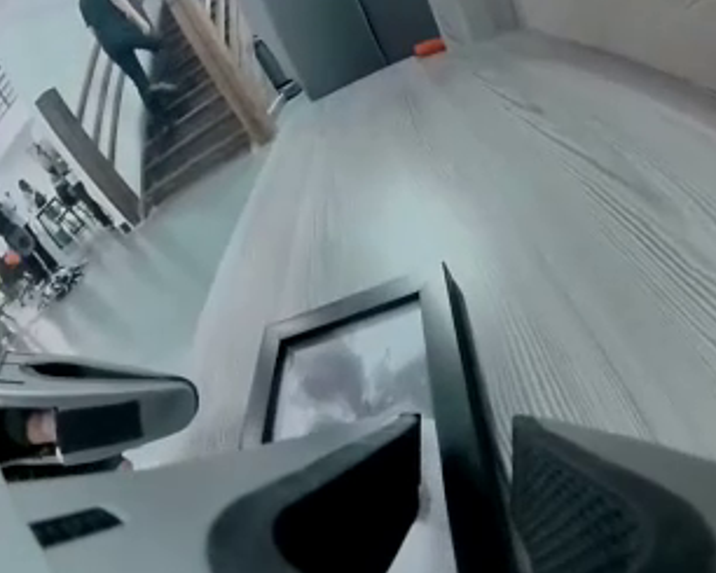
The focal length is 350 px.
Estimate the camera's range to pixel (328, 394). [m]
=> The camera is 0.162 m from pixel (328, 394).
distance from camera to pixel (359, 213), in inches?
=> I'd estimate 10.7 in.
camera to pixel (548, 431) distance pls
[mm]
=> Estimated at 86 mm.
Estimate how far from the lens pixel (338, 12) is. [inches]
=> 22.8 in.
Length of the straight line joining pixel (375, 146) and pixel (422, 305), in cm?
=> Approximately 24.1 cm.
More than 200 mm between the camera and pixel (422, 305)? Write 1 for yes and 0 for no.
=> 0
